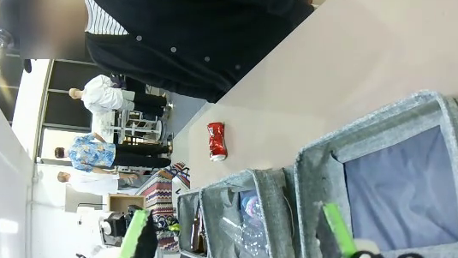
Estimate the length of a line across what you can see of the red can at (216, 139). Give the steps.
Actual span ≈ 12.4 cm
Opposite edges: (215, 122), (219, 161)
Span in the image = √((219 − 215)² + (161 − 122)²) = 39 px
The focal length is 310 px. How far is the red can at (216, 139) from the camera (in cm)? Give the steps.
Depth = focal length × actual span / span in the image = 310 × 12.4 / 39 = 98.6 cm
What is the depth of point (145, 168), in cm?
449.3
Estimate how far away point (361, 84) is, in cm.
50.6
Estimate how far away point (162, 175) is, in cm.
230.8
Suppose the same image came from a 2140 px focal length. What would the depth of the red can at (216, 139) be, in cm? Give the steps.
Depth = focal length × actual span / span in the image = 2140 × 12.4 / 39 = 680.4 cm
